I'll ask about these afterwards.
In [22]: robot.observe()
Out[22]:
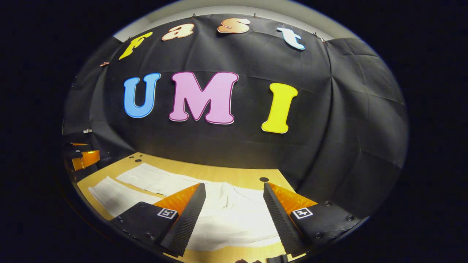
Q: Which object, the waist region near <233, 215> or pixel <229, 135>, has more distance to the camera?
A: pixel <229, 135>
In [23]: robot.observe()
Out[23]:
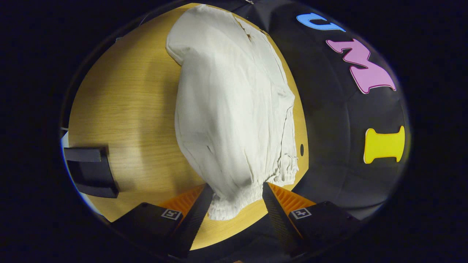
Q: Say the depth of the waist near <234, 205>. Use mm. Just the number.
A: 136
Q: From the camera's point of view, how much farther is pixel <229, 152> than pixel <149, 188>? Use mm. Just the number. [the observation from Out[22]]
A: 301
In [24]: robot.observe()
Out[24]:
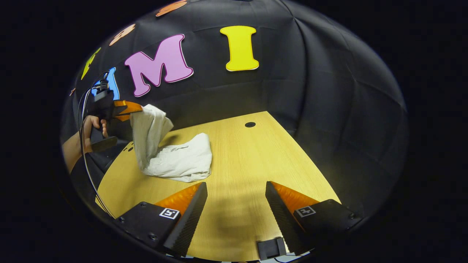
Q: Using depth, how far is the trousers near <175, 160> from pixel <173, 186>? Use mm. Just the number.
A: 114
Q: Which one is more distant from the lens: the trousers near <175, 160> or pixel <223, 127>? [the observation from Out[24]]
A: pixel <223, 127>
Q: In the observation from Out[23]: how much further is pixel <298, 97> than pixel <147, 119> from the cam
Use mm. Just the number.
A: 431
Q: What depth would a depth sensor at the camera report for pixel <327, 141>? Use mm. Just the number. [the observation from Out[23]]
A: 441
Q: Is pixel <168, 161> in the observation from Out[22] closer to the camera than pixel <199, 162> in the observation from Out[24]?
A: no
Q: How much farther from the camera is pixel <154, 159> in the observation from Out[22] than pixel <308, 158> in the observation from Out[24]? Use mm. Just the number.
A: 295
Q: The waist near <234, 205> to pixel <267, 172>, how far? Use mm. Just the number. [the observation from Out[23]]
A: 97
